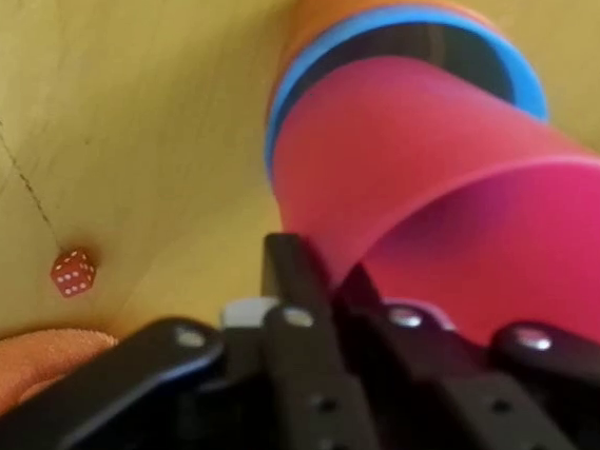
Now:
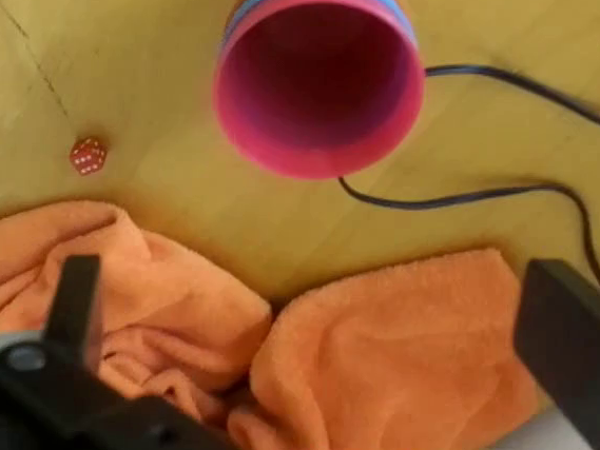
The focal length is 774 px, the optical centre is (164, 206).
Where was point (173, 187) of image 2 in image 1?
[180, 310]
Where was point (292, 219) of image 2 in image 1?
hidden
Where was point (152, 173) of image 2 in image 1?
[154, 293]
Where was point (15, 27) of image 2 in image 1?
out of view
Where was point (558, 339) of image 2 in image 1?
on the gripper
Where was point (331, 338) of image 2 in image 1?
out of view
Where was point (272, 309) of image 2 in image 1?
out of view
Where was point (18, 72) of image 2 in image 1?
out of view
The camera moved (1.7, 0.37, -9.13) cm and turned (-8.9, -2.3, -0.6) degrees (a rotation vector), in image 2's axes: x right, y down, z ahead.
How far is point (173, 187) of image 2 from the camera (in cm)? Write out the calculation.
Same point in image 1: (180, 310)
Lens distortion: small
With the camera's turn undone = (180, 310) rotated by (8.9, 2.3, 0.6) degrees = (210, 190)
Disparity in x = 210 - 173 = 37 px
Pixels from centre = 210 - 164 = 46 px
Depth = (focal length * move right - pixels from centre * move ahead) / disparity = (774 * 1.7 - 46 * (-9.13)) / 37 = (1315.8 - (-419.98)) / 37 = 1735.78 / 37 = 46.9 cm
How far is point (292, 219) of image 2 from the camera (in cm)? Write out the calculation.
Same point in image 1: hidden, so can't triangulate
Depth ≈ 47.5 cm
